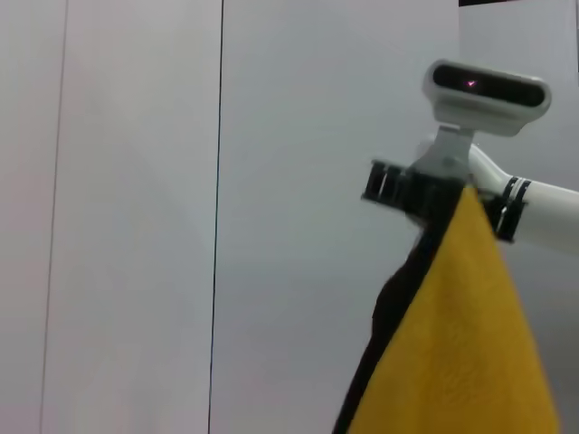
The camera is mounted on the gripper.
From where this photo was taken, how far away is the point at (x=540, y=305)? 50.0 in
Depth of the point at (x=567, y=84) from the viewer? 54.2 in
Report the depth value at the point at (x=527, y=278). 50.6 in
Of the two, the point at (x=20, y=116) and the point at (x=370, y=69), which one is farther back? the point at (x=370, y=69)
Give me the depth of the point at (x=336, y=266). 32.5 in
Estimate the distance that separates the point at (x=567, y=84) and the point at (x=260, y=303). 40.2 in
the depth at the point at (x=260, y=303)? 33.1 in
